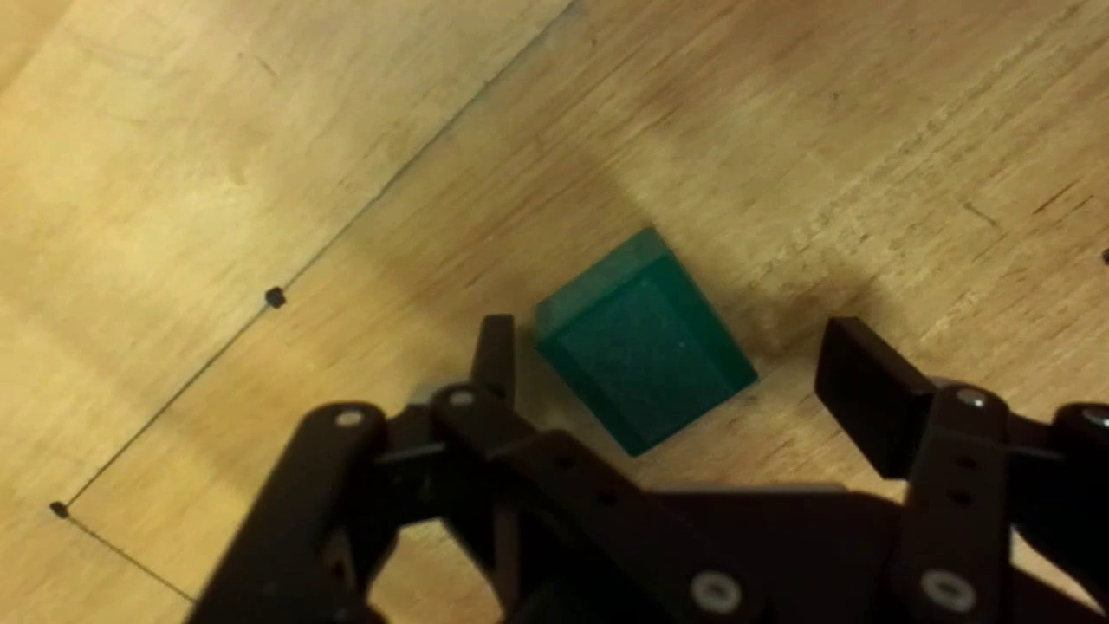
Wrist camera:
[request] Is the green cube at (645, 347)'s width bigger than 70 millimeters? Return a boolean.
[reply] false
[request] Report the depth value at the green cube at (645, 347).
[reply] 14.8 centimeters
